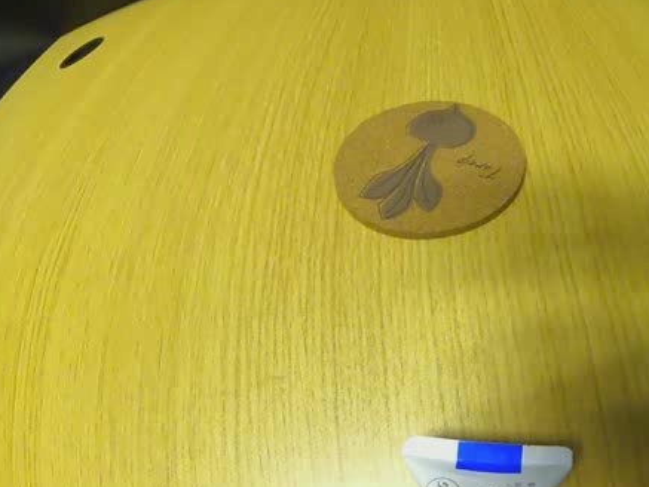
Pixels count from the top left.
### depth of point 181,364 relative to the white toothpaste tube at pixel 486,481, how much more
8.3 centimeters

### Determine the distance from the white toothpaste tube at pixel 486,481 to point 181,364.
13.7 centimeters

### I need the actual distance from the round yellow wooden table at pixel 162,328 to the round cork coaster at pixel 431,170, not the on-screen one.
14.6 centimeters

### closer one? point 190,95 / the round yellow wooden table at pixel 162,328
the round yellow wooden table at pixel 162,328

